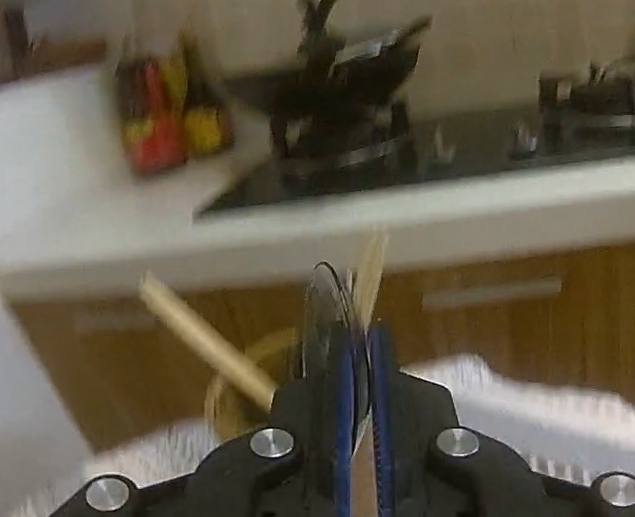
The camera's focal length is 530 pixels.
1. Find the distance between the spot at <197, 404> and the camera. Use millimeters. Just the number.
703
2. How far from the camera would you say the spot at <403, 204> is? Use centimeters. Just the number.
53.2
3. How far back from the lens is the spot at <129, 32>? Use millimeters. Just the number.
1077
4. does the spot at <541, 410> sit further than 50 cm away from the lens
no
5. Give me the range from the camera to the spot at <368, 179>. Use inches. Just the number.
25.1
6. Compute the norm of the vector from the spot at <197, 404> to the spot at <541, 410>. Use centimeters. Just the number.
48.8
